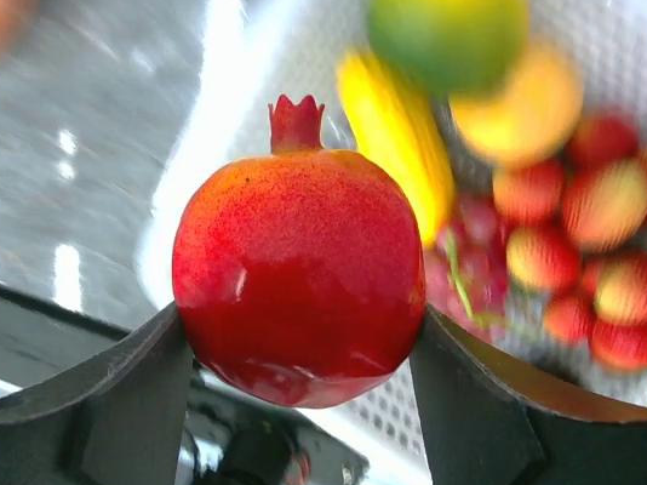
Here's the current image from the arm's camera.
Please estimate how far the spot at pixel (370, 83) lies from the red pomegranate located at (299, 246).
16.8 centimetres
Find the depth of the red pomegranate located at (299, 246).
11.1 centimetres
I want to know how far the spot at pixel (393, 294) is from the camera.
11.7 centimetres
What is the depth value of the spot at pixel (290, 435)?
43.6 centimetres
Let me know the depth of the spot at pixel (423, 290).
12.8 centimetres
I'd like the distance from the camera to the spot at pixel (59, 93).
35.1 centimetres
